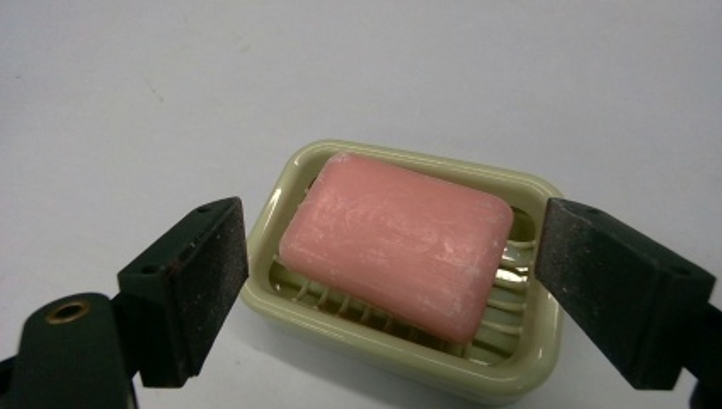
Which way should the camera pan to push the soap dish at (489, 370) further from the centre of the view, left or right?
left

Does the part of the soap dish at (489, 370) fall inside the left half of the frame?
no

